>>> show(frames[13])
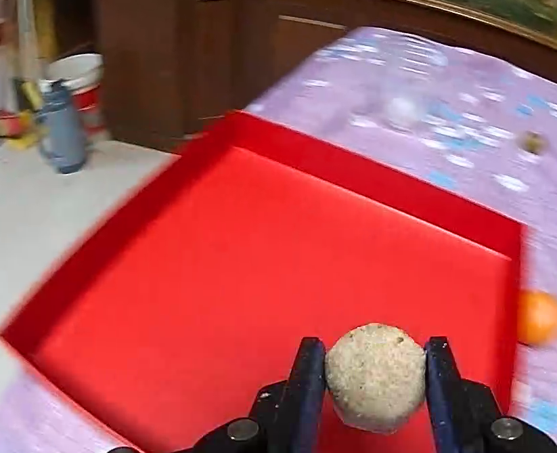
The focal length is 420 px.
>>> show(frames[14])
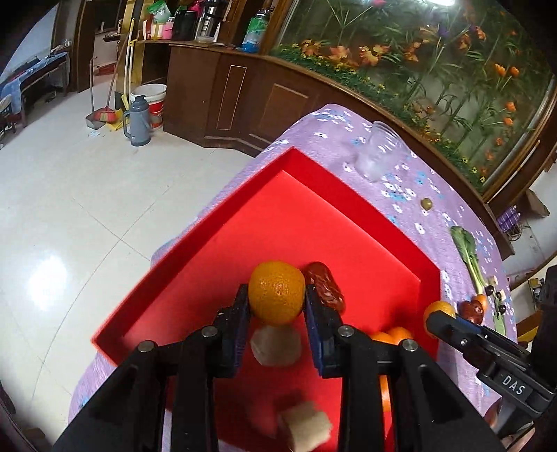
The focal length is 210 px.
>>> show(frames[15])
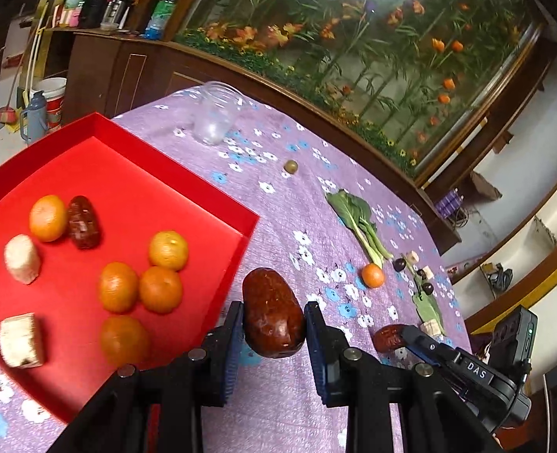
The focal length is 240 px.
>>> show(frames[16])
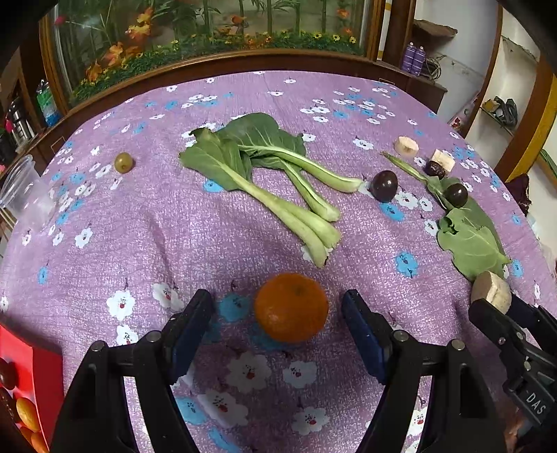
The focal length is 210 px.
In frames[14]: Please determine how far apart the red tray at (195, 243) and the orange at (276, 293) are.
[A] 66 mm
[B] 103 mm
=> A
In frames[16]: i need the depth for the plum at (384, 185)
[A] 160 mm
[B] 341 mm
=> A
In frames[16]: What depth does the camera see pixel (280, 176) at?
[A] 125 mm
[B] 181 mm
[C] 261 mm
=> B
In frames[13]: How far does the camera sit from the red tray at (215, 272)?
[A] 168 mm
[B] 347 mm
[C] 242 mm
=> C
